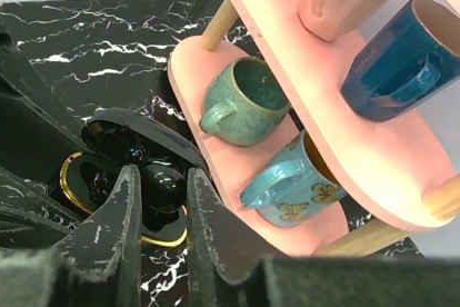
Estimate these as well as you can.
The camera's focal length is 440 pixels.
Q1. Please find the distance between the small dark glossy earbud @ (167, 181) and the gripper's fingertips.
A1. Roughly 0.7 centimeters

